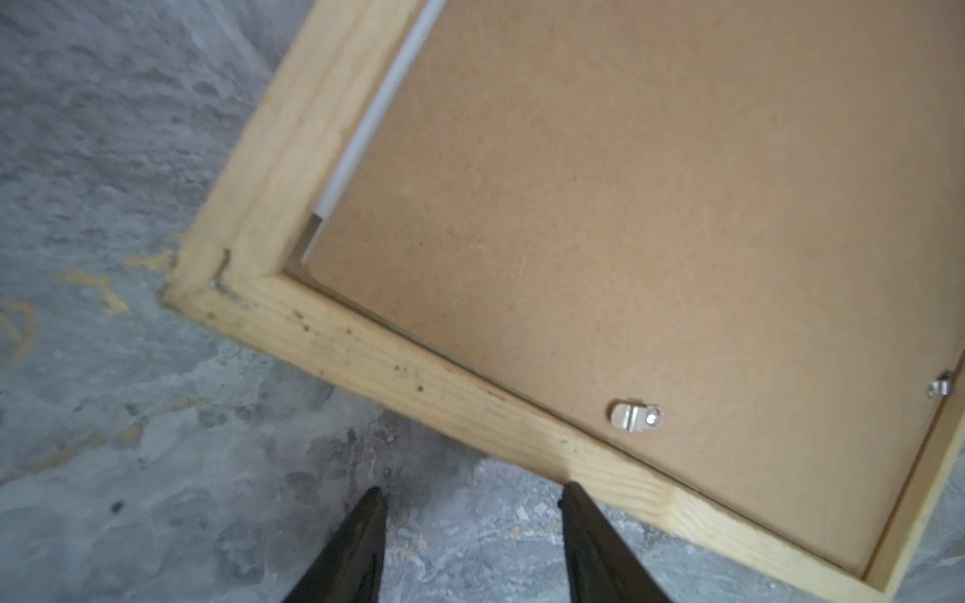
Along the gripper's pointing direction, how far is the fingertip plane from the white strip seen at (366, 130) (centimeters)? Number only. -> 3.1
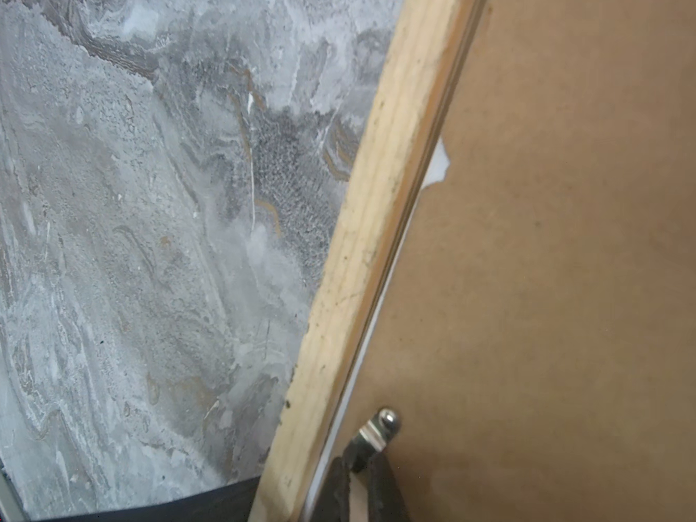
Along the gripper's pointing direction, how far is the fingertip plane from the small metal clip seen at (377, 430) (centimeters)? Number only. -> 1.1
